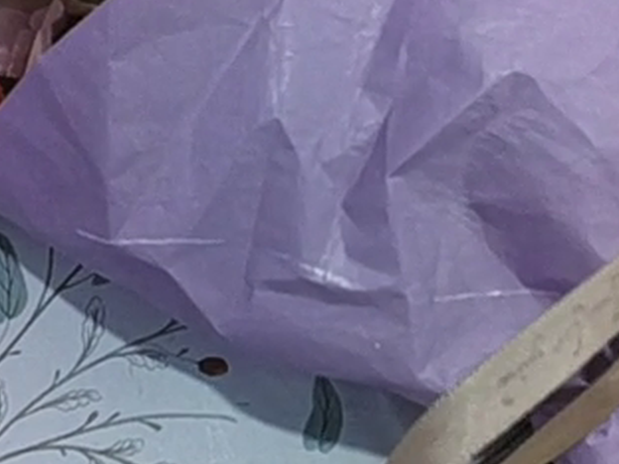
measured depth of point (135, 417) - 17.8 centimetres
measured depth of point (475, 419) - 9.8 centimetres
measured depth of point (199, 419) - 18.0 centimetres
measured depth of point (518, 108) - 13.6 centimetres
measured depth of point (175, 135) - 14.6 centimetres
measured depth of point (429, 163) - 14.0 centimetres
